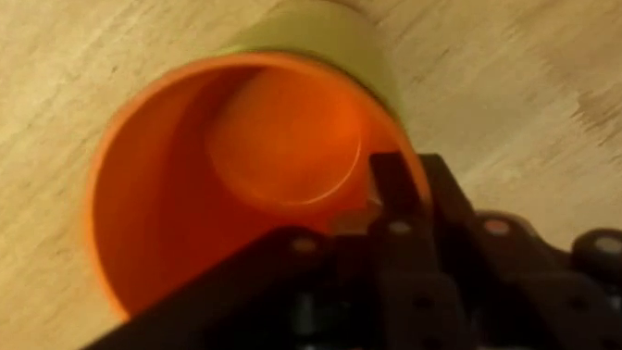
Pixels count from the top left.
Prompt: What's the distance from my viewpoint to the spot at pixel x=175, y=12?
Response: 25.4cm.

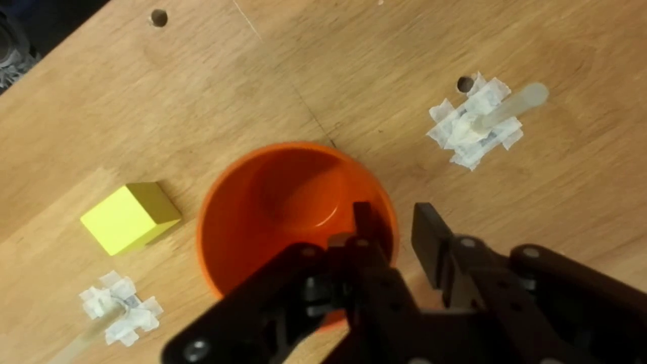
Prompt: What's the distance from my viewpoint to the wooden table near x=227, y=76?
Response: 21.2cm.

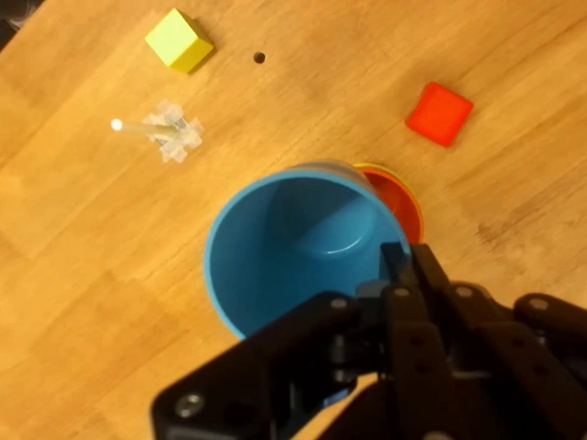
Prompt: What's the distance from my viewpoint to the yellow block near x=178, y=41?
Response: 34.8cm.

